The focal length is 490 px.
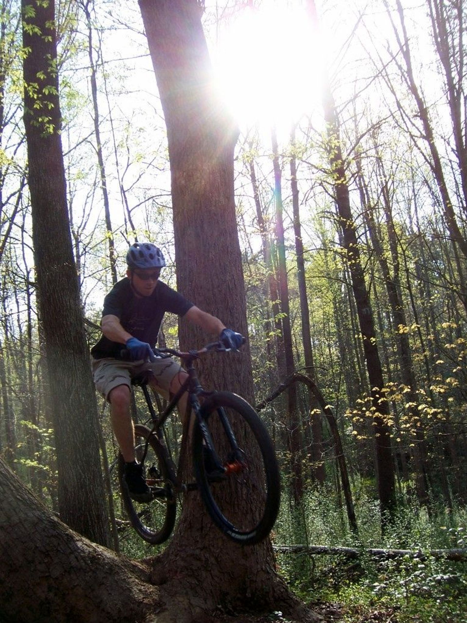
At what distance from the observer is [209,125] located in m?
4.30

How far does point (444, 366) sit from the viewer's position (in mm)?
18656

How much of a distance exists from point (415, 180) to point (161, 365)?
14.7 meters

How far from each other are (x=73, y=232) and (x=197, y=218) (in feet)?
42.7

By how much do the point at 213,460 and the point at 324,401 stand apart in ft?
18.1

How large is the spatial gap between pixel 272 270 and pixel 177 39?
12.8m

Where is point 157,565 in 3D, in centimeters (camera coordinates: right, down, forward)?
(-59, 198, 384)

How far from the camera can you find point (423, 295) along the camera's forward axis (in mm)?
23844

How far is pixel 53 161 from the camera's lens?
21.0 ft

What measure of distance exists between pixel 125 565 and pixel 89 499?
2.03 m

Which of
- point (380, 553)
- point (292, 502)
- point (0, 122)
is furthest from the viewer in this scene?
point (0, 122)

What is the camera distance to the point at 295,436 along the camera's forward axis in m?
11.4

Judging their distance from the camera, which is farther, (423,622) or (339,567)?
(339,567)

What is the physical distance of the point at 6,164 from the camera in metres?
9.41

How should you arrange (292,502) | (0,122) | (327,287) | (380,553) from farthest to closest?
(327,287), (0,122), (292,502), (380,553)

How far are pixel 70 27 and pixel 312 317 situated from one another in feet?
77.0

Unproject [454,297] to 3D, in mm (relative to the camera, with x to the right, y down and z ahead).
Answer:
(6462, -402, 14391)

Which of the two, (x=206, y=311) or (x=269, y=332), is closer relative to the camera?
(x=206, y=311)

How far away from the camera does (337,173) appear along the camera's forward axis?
1133 centimetres

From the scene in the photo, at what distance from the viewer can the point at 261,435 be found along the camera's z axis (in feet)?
9.52

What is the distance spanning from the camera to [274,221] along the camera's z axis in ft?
54.2

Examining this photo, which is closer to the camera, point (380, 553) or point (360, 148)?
point (380, 553)

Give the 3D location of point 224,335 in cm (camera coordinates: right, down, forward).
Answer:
(-6, 16, 330)
